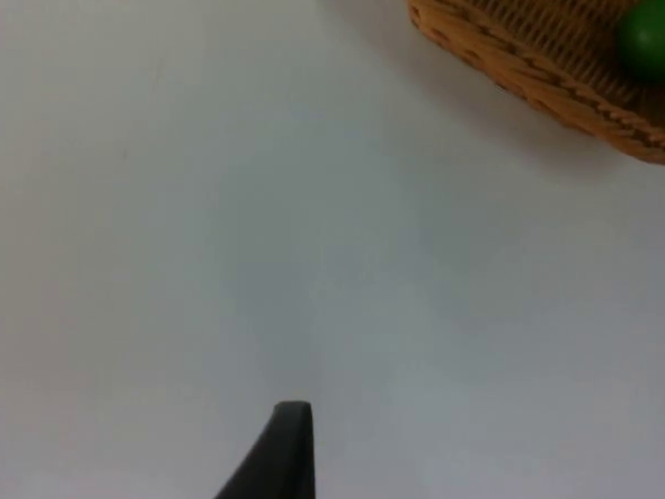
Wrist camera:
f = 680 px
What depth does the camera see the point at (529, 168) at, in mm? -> 374 mm.
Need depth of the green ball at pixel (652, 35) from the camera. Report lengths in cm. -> 34.1 cm.
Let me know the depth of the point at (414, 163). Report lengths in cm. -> 37.1 cm.
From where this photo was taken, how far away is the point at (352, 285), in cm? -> 35.3 cm.
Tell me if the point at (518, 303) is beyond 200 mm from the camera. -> Yes.
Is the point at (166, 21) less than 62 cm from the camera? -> Yes.
